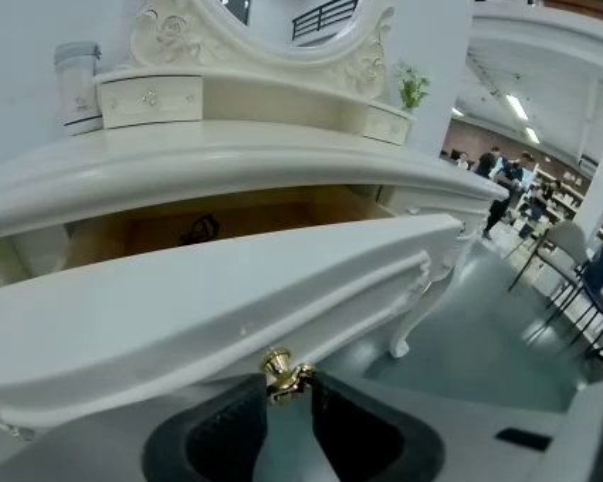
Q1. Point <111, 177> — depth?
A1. Looks like 8.6 cm.

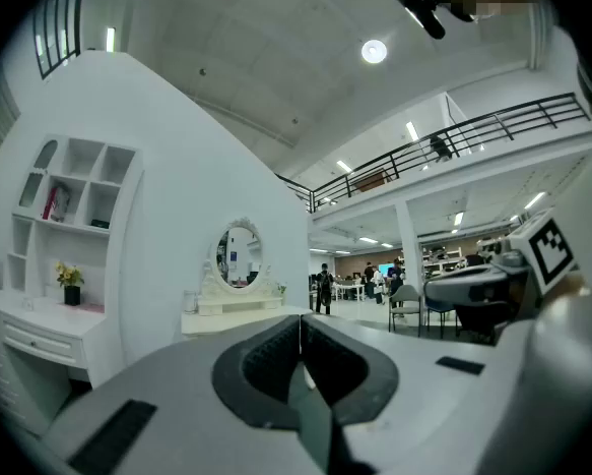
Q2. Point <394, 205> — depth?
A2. Looks like 273.3 cm.

